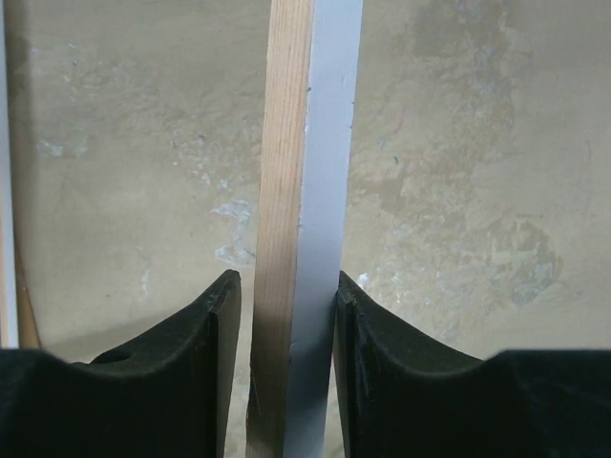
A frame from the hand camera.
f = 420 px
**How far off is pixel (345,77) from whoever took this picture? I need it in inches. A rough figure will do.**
5 inches

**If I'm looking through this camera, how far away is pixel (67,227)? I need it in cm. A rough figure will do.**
34 centimeters

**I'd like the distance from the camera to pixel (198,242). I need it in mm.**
350 millimeters

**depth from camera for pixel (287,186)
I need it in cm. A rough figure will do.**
12 centimeters

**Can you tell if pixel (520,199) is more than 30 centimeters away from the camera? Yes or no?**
yes

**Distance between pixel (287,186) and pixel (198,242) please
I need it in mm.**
244 millimeters

